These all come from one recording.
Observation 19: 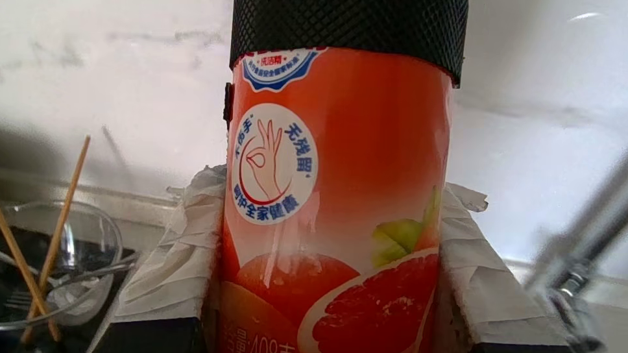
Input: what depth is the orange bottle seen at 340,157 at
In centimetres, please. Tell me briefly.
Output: Depth: 9.0 cm.
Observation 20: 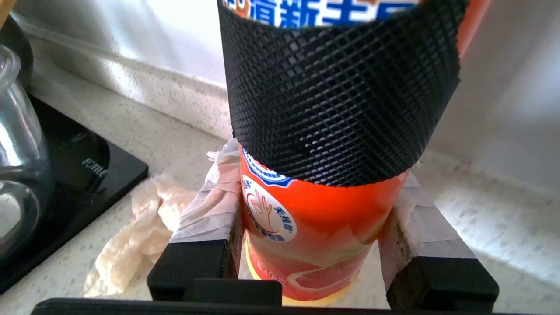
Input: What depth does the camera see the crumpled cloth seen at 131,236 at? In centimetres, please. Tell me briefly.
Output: Its depth is about 16.8 cm.
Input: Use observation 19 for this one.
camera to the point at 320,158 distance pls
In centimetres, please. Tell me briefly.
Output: Maybe 9.0 cm.
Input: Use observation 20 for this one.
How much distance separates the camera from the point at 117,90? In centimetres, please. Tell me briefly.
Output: The point at 117,90 sits about 32.3 cm away.
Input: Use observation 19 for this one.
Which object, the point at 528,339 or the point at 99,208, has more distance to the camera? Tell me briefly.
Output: The point at 99,208, it's more distant.
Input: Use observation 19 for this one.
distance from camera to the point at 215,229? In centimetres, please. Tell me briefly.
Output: Depth: 11.0 cm.
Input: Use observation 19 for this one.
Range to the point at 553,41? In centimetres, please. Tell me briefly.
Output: Around 44.5 cm.
